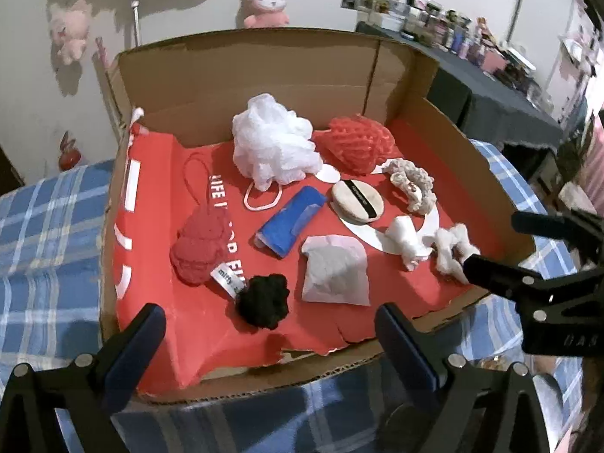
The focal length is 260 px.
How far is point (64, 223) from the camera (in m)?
0.23
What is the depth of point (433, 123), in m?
0.27
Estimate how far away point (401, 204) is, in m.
0.26
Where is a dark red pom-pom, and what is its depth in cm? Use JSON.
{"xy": [199, 248], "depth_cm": 18.8}
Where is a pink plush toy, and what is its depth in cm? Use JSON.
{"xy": [265, 4], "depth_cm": 67.4}
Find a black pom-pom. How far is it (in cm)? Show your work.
Position in the image: (263, 305)
Edge pixels: (261, 328), (262, 275)
Size in the image = √((262 - 261)² + (328 - 275)²) = 53 px
Actual size ≈ 3.4 cm
Depth = focal length × actual size / size in the image = 260 × 3.4 / 53 = 16.7 cm
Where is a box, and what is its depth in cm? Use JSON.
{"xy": [252, 74], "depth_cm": 23.9}
